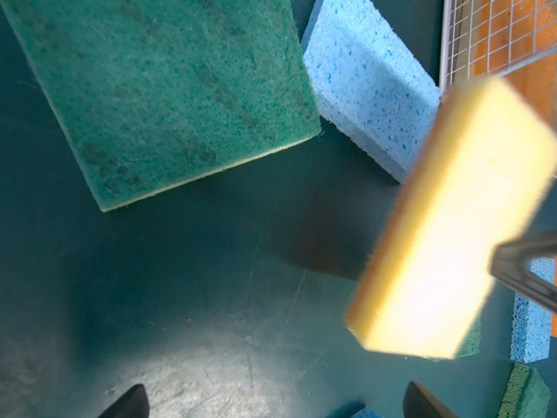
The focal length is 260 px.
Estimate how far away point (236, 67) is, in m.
0.119
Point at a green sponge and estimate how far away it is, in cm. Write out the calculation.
Location: (172, 72)
Endpoints: (48, 99), (291, 13)
Apparent size = √((291 − 48)² + (99 − 13)²) = 258 px
Actual size ≈ 10.9 cm
Depth = focal length × actual size ÷ apparent size = 260 × 10.9 ÷ 258 = 11.0 cm
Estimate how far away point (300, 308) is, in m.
0.162
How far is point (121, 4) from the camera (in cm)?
9.7
